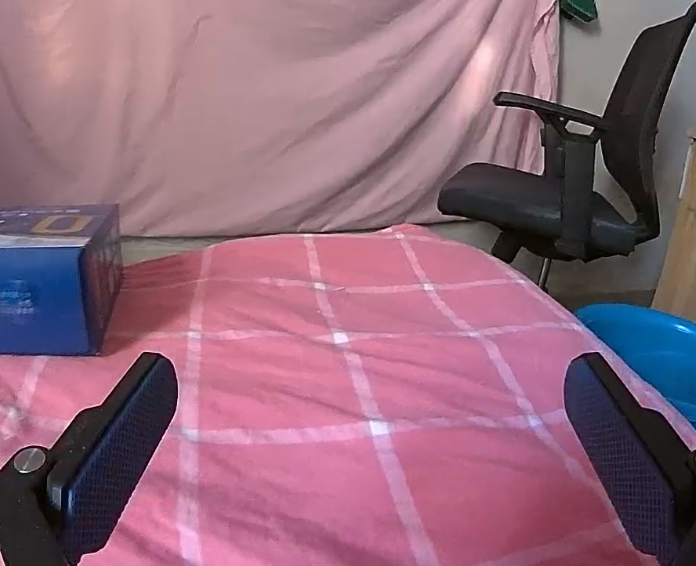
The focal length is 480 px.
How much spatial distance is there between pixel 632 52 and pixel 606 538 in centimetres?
123.7

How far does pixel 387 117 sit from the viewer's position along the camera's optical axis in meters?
1.271

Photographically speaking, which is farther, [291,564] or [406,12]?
[406,12]

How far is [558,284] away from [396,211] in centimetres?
73.8

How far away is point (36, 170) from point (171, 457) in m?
1.227

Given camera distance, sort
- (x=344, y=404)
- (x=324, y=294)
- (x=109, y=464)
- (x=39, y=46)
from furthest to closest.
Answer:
(x=39, y=46) > (x=324, y=294) > (x=344, y=404) > (x=109, y=464)

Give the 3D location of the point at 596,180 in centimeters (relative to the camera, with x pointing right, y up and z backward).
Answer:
(88.1, 34.3, -150.9)

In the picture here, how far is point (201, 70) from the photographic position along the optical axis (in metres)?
1.128

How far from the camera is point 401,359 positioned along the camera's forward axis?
325 millimetres

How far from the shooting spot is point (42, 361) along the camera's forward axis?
26.3 cm

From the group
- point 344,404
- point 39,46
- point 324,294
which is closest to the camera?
point 344,404

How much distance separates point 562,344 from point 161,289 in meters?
0.335

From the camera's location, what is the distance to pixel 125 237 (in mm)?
1269

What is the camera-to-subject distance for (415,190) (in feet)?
4.506

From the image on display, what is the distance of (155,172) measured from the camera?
120.4cm

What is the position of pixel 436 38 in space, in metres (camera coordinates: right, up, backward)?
(0.251, 0.687, -1.218)

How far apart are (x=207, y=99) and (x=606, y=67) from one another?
51.93 inches

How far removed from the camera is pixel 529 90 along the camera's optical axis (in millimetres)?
1316

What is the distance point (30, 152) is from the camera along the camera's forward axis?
3.538 ft

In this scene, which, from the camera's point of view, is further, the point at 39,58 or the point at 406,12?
the point at 406,12

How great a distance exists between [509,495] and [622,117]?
972 millimetres

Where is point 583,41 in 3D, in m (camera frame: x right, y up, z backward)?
(0.793, 0.789, -1.321)

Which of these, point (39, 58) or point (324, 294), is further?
point (39, 58)
